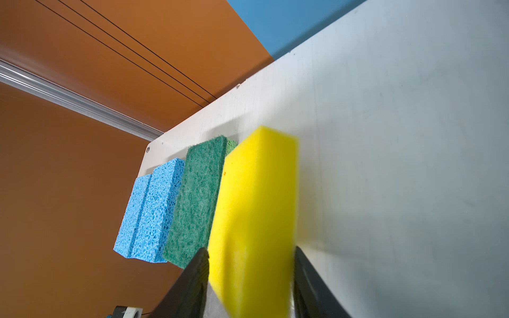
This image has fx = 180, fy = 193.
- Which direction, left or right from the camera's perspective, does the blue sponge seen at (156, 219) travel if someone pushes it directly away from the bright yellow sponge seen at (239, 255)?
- Left.
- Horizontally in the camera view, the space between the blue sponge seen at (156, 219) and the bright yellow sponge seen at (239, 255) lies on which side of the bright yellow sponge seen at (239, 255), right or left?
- Left.
